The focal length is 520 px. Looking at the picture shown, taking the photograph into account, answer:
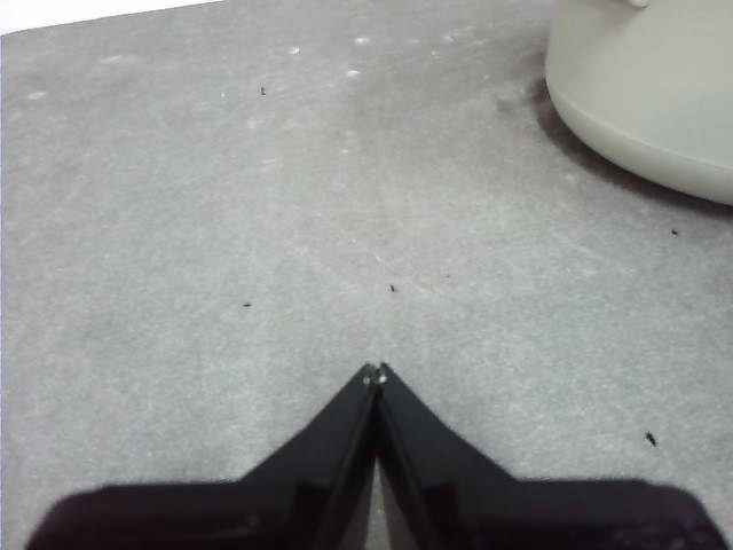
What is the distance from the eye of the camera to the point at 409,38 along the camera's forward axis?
0.49 m

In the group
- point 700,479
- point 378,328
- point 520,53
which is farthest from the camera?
point 520,53

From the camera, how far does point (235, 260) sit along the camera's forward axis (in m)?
0.28

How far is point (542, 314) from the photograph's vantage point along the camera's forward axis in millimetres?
235

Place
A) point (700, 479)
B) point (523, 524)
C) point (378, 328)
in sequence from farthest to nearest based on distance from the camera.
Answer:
point (378, 328), point (700, 479), point (523, 524)

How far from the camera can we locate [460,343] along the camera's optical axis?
227 mm

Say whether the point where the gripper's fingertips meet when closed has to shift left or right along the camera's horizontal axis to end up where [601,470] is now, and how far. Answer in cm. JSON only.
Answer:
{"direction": "right", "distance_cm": 7.9}

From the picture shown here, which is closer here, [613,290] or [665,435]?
[665,435]

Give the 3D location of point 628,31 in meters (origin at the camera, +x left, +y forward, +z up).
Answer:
(-0.117, 0.242, 0.113)

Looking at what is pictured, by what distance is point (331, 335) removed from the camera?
237 millimetres

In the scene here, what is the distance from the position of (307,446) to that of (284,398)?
0.13 metres

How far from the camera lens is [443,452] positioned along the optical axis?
8.6 centimetres

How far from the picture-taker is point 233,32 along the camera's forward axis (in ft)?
1.76

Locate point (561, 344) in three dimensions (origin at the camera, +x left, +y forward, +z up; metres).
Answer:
(-0.080, 0.222, -0.029)

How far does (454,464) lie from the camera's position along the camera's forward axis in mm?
82

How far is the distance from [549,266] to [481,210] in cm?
5.5

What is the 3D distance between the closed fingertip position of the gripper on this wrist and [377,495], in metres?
0.07

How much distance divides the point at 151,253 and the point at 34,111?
0.25 metres

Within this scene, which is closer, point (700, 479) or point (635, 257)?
point (700, 479)

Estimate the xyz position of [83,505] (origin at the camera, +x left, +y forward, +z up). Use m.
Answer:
(0.030, 0.054, -0.024)

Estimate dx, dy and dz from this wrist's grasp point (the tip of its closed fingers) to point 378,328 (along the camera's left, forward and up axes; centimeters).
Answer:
(-0.2, 10.5, 0.3)

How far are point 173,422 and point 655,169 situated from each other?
25.7cm

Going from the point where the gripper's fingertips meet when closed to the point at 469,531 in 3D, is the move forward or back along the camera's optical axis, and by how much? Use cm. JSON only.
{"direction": "back", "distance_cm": 8.1}

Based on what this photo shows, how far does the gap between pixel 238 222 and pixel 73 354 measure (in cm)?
10.9

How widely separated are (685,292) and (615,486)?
214mm

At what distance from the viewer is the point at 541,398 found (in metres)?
0.20

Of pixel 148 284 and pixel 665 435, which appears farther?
pixel 148 284
